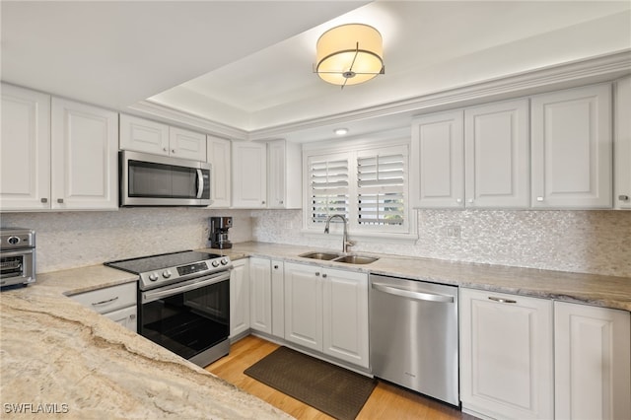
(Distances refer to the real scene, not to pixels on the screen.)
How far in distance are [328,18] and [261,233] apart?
2.97 metres

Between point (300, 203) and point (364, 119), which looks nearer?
point (364, 119)

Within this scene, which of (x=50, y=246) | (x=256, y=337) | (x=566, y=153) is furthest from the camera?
(x=256, y=337)

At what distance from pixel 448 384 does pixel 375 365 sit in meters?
0.54

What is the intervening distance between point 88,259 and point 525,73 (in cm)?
349

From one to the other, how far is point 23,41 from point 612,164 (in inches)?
126

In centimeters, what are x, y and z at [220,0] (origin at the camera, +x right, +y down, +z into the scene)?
(-36, -80, 109)

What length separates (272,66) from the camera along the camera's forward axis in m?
2.35

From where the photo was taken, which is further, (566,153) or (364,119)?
(364,119)

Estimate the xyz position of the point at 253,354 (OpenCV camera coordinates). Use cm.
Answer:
(-59, 138, 271)

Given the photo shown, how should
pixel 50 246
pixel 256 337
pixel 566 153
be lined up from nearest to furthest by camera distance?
pixel 566 153, pixel 50 246, pixel 256 337

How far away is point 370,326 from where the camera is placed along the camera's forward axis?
7.54 ft

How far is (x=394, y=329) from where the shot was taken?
7.11ft

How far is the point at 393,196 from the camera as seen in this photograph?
2875mm

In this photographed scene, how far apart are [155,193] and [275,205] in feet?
4.18

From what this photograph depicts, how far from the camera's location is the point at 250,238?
3904 millimetres

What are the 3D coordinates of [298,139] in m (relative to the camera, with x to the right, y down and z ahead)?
(-0.20, -0.81, 3.27)

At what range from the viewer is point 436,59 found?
221cm

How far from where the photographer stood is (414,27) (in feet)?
6.01

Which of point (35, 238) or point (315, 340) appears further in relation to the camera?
point (315, 340)

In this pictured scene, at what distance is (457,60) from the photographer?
214cm

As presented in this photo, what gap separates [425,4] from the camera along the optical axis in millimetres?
1623

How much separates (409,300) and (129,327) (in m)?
2.00
